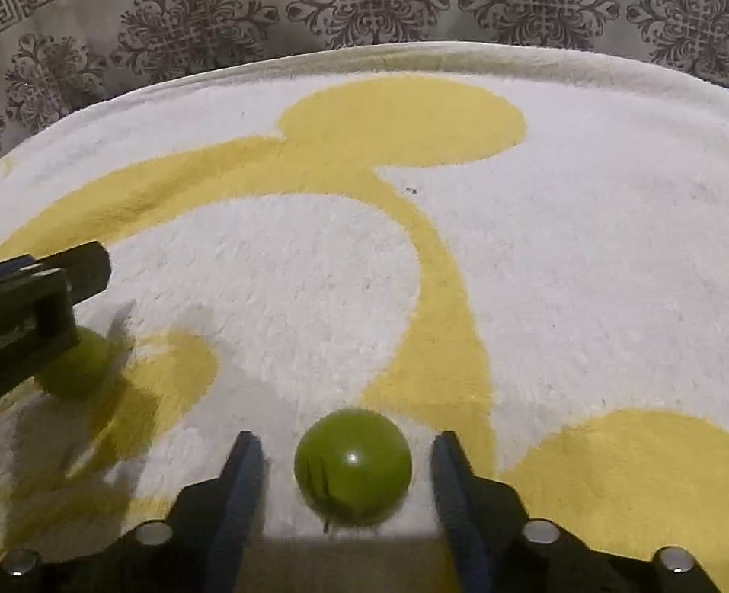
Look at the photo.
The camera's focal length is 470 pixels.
[INFO] point (239,217) camera distance (centimetres): 20.7
[INFO] point (707,112) or point (20,443) in front: point (20,443)
[INFO] more distant of point (446,330) / point (21,567): point (446,330)
